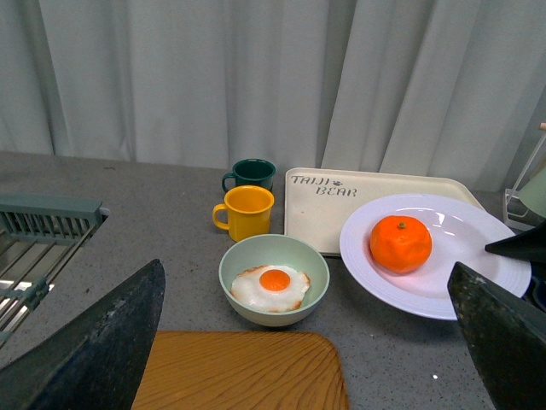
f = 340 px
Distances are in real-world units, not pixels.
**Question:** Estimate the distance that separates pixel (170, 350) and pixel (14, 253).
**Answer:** 40.4 centimeters

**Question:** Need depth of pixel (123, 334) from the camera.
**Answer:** 7.6 centimeters

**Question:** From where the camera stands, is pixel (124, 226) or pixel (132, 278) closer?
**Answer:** pixel (132, 278)

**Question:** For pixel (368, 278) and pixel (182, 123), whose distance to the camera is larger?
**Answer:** pixel (182, 123)

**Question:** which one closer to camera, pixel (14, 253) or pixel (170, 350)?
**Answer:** pixel (170, 350)

